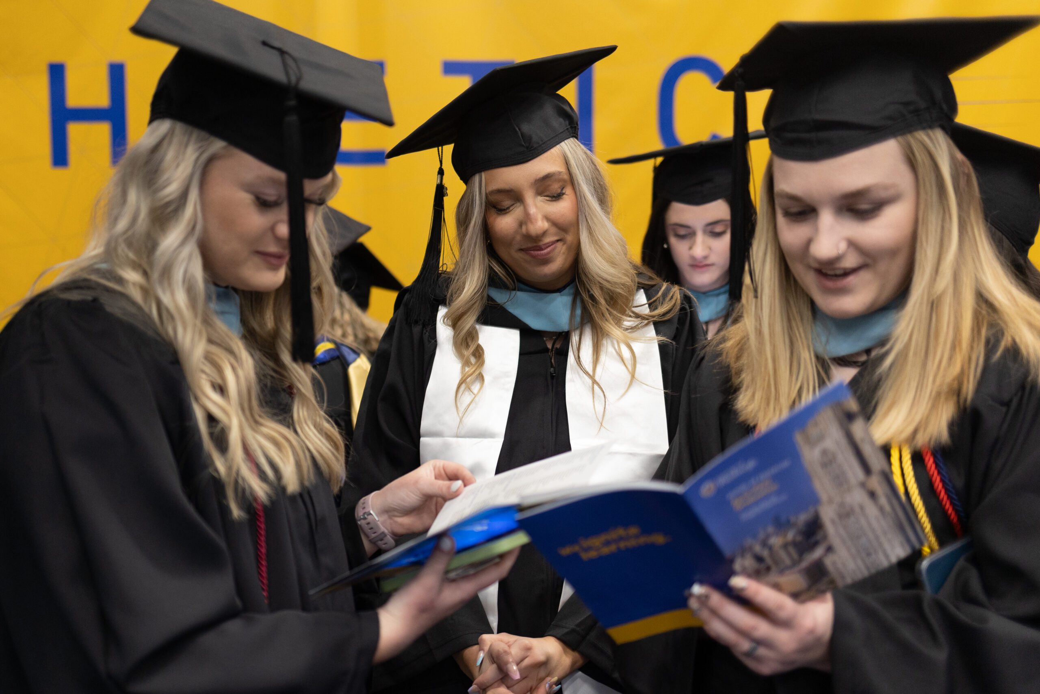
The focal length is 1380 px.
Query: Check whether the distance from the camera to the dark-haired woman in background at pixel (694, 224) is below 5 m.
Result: yes
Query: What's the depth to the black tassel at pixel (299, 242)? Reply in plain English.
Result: Close to 1.21 m.
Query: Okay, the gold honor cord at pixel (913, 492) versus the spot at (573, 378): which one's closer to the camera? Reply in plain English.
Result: The nearer one is the gold honor cord at pixel (913, 492).
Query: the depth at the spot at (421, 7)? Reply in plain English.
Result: 2.16 m from the camera.
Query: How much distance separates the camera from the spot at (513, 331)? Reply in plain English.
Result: Approximately 1.67 m.
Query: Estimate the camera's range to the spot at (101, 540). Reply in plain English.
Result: 1.10 m, roughly.
